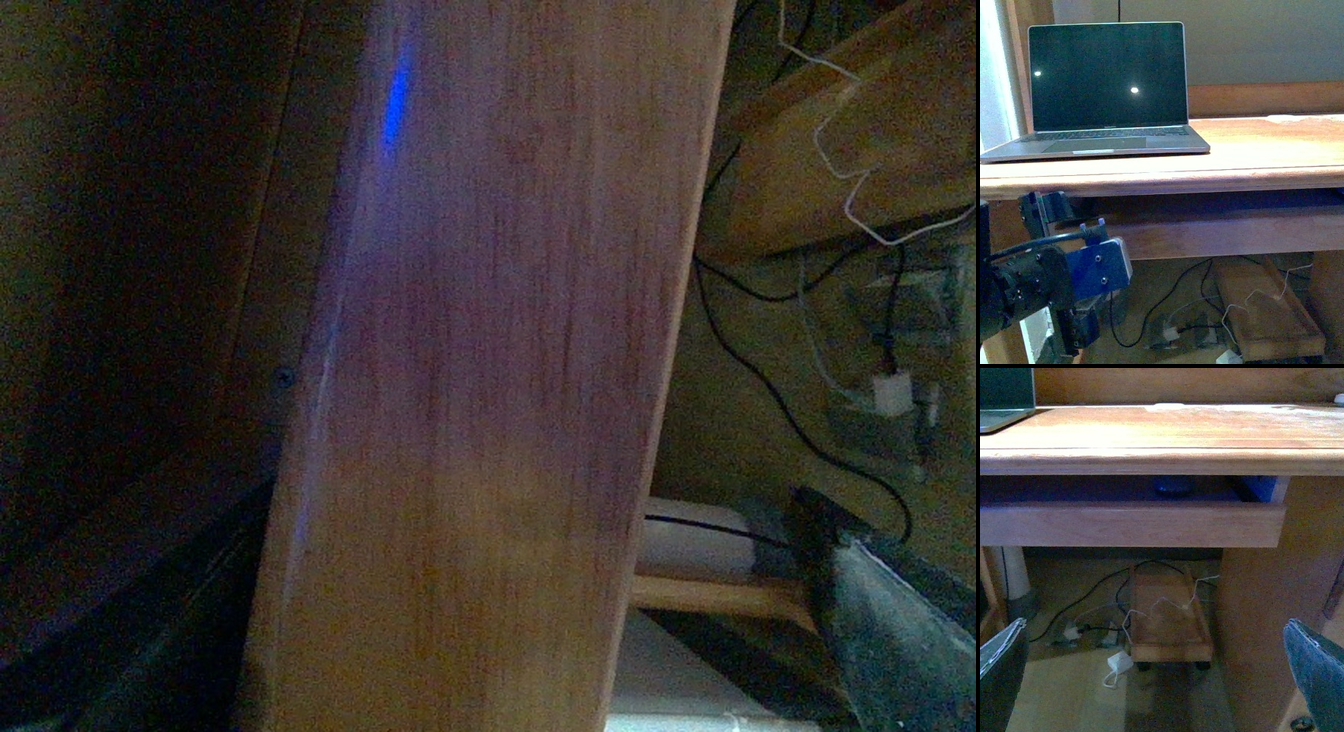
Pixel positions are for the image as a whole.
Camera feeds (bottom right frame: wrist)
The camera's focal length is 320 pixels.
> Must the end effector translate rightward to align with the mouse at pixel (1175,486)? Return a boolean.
True
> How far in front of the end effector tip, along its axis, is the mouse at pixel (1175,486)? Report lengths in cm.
Approx. 27 centimetres.
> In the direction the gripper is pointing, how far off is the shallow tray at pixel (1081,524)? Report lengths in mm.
Approx. 243 millimetres.
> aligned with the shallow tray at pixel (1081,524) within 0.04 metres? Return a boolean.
False
